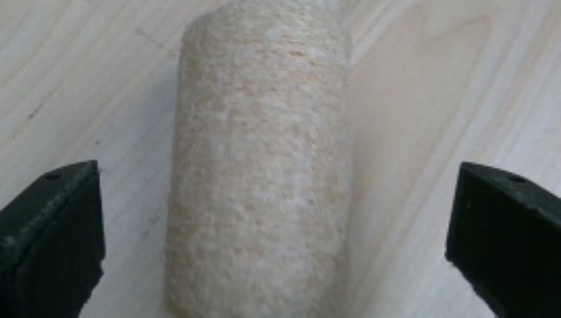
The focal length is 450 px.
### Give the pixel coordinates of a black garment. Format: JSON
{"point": null}

### Can you see the pale beige loofah roll? Format: JSON
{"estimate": true}

